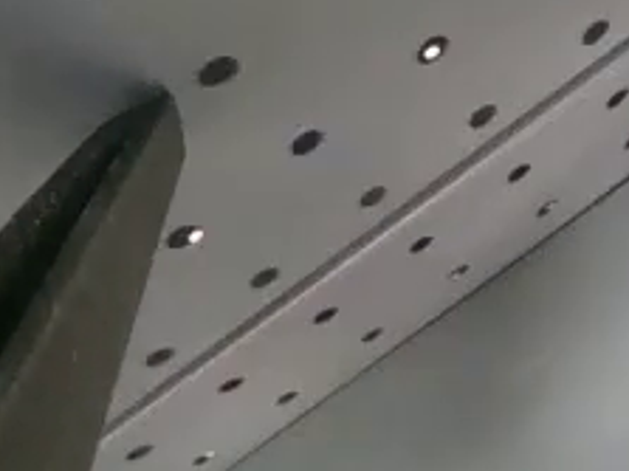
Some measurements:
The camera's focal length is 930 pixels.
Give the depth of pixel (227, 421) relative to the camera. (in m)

Estimated at 0.215 m.

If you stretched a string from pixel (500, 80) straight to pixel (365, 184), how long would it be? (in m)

Estimated: 0.031 m.

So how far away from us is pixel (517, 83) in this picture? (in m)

Estimated at 0.163 m.

